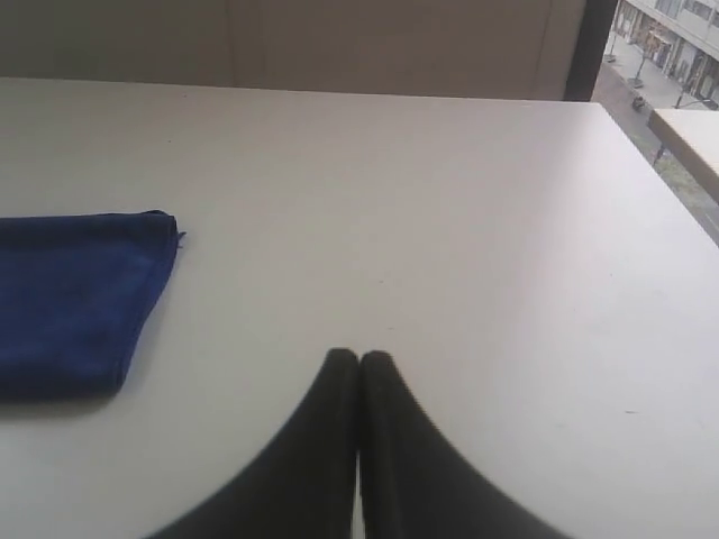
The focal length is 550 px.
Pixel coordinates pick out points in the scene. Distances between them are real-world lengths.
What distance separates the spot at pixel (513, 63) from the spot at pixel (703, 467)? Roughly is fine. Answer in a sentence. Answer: That's roughly 609 millimeters.
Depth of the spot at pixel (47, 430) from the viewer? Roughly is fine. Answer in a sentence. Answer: The spot at pixel (47, 430) sits about 295 millimeters away.
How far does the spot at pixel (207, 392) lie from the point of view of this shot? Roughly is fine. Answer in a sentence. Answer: The spot at pixel (207, 392) sits about 316 millimeters away.
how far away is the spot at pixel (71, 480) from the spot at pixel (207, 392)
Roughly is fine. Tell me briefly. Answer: 76 millimeters
